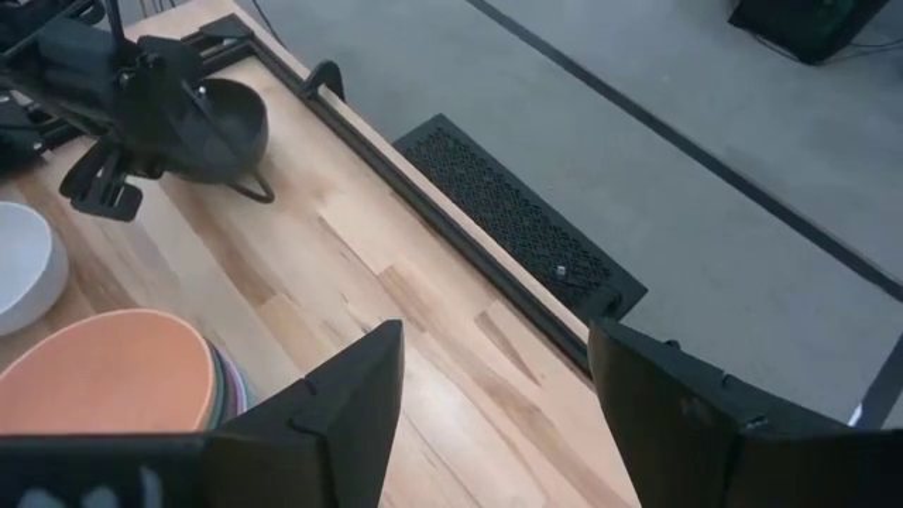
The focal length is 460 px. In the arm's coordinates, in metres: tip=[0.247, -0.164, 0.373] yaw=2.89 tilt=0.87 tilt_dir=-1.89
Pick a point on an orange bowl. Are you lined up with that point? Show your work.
Orange bowl: at (117, 376)
Spot straight below the gripper: (431, 468)
Offset right in the image ≈ -0.255 m
Offset up in the image ≈ 0.053 m
Image right, in the arm's axes = (cos(yaw), sin(yaw)) = (cos(2.89), sin(2.89)) = (-0.969, 0.249)
Image up, in the arm's axes = (-sin(yaw), cos(yaw)) = (-0.249, -0.969)
Move = offset right × image right + offset up × image up = -0.255 × (-0.969, 0.249) + 0.053 × (-0.249, -0.969) = (0.234, -0.115) m
New position = tip + move = (0.247, -0.164) + (0.234, -0.115) = (0.481, -0.279) m
Distance to move = √(0.234² + (-0.115)²) = 0.261 m
Lined up (within 0.02 m)? 0.261 ≥ 0.02, so no
